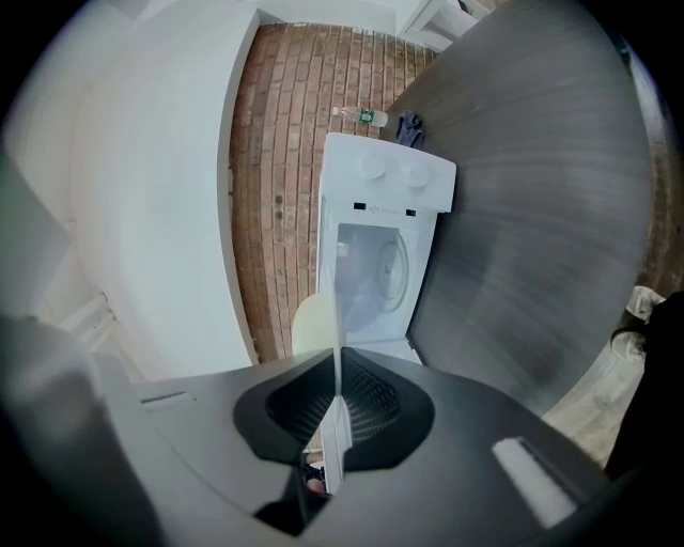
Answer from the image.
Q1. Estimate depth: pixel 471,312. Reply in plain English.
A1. The camera's distance to pixel 471,312 comes out to 23.3 centimeters.

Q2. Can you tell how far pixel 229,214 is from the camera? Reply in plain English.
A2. Pixel 229,214 appears at a camera distance of 64.2 centimeters.

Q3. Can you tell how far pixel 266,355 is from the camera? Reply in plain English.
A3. Seen from the camera, pixel 266,355 lies at a depth of 104.9 centimeters.

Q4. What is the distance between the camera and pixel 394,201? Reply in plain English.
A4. From the lens, pixel 394,201 is about 25.3 centimeters away.

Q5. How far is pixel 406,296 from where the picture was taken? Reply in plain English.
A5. In camera coordinates, pixel 406,296 has a depth of 37.1 centimeters.

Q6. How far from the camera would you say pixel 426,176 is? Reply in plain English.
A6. The estimated depth of pixel 426,176 from the camera is 22.9 centimeters.

